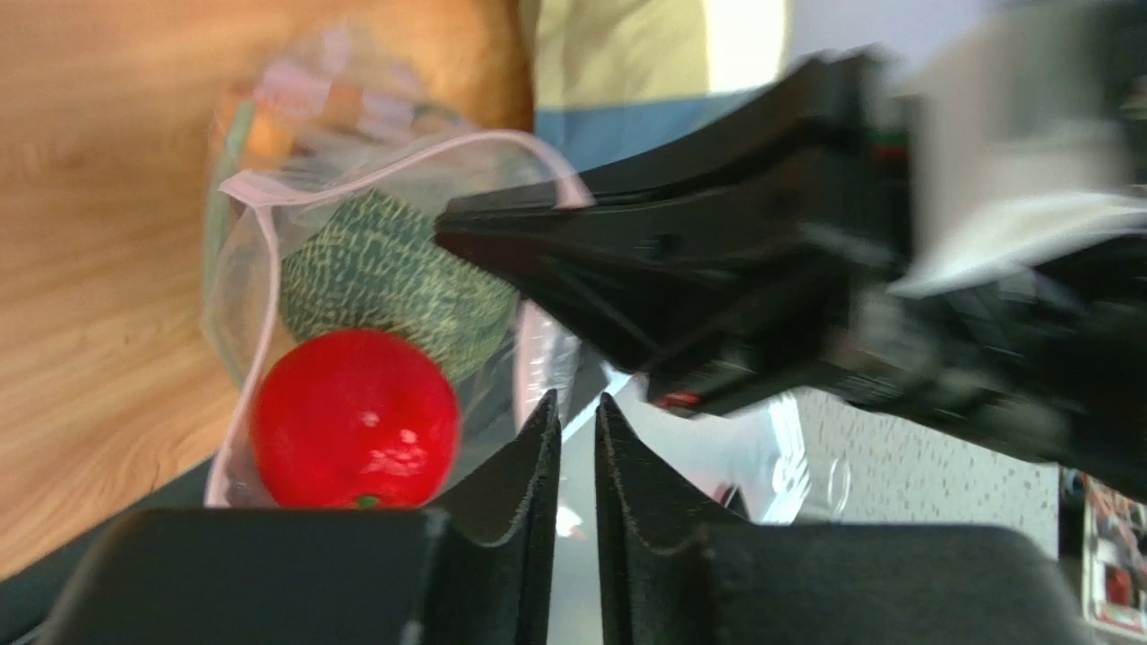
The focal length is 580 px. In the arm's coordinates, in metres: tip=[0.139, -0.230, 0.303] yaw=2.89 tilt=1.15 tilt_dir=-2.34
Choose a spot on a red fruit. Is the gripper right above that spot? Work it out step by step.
Red fruit: pixel (356, 424)
Spot straight below the gripper: (388, 385)
Offset right in the picture ≈ -0.011 m
Offset up in the picture ≈ -0.013 m
Picture right, in the arm's axes = (cos(yaw), sin(yaw)) = (cos(2.89), sin(2.89)) = (-0.969, 0.249)
Picture up, in the arm's axes = (-sin(yaw), cos(yaw)) = (-0.249, -0.969)
Move = offset right × picture right + offset up × picture up = -0.011 × (-0.969, 0.249) + (-0.013) × (-0.249, -0.969) = (0.014, 0.010) m
Goal = tip + move = (0.139, -0.230) + (0.014, 0.010) = (0.153, -0.220) m
Distance to move = √(0.014² + 0.010²) = 0.017 m
Lined up (within 0.02 m)? 0.017 < 0.02, so yes
